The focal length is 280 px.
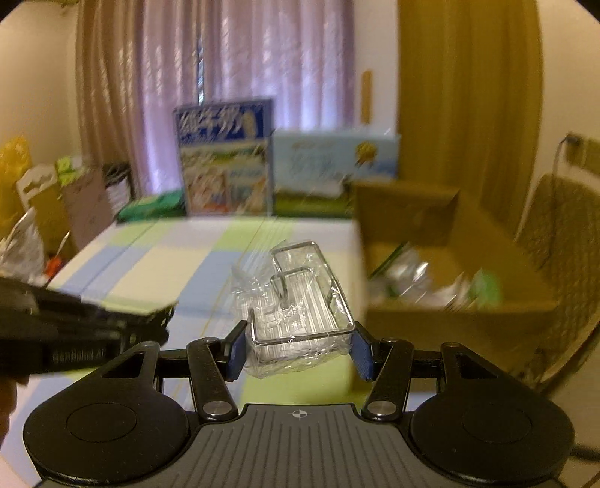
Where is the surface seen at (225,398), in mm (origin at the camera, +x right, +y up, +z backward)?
(-18, -34, -62)

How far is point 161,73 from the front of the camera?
1195mm

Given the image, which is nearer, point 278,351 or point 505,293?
point 278,351

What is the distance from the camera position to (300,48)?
1.15 meters

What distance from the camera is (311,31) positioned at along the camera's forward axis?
1084mm

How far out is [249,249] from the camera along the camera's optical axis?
530 millimetres

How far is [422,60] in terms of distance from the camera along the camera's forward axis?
0.52m

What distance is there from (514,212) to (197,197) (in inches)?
37.41

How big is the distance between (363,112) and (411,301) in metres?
0.89

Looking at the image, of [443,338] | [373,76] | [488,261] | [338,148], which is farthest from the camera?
[373,76]

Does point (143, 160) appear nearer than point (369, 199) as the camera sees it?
No

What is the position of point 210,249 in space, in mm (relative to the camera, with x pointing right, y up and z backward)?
(-172, 21, -535)

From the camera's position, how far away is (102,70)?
45.50 inches

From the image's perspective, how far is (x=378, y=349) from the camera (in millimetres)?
98

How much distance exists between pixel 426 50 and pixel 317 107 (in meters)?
0.87

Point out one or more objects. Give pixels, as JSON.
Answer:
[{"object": "cardboard box", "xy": [450, 308]}, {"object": "clear plastic case", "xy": [300, 300]}]

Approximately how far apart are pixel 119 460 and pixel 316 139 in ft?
1.91

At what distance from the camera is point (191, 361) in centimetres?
8.0
